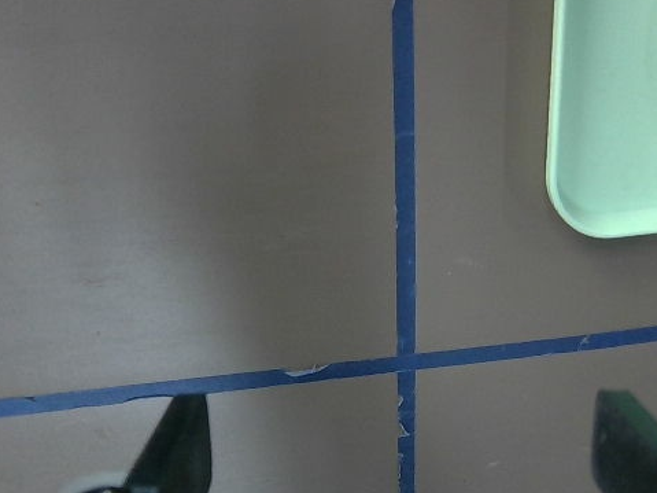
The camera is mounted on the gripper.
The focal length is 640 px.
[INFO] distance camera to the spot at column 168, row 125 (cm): 28.2
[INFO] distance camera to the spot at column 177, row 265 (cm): 30.4
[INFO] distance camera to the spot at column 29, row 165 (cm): 28.2
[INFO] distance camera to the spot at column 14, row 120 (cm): 27.5
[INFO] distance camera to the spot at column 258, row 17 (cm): 27.1
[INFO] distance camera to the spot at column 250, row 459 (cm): 34.3
